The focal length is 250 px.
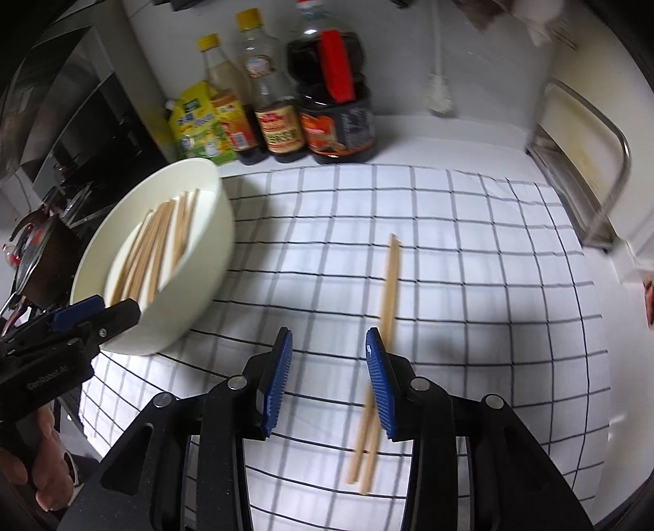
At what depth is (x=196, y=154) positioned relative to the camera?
397 millimetres

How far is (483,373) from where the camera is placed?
0.565ft

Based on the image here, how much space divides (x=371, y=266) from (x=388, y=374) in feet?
0.546

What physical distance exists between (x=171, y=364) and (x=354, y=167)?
0.319m

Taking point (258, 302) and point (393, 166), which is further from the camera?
point (393, 166)

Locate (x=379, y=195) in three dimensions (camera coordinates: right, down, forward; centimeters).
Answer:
(6.0, -9.8, 28.0)

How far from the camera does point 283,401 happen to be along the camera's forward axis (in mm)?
193

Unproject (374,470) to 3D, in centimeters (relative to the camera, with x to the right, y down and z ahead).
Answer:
(3.6, 14.9, 15.1)

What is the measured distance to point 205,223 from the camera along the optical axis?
202 mm

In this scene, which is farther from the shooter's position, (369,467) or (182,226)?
(182,226)

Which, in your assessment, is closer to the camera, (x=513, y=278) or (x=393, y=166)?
(x=513, y=278)

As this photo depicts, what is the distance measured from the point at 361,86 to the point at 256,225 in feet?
0.747

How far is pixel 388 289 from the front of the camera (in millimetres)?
227

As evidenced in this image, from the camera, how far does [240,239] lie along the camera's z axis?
29.7 centimetres

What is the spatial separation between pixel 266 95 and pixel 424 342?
0.359 m

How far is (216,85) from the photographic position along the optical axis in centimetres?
25.9

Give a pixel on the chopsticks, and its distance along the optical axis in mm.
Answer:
[387,294], 225 mm

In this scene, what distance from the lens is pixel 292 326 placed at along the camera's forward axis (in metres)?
0.227
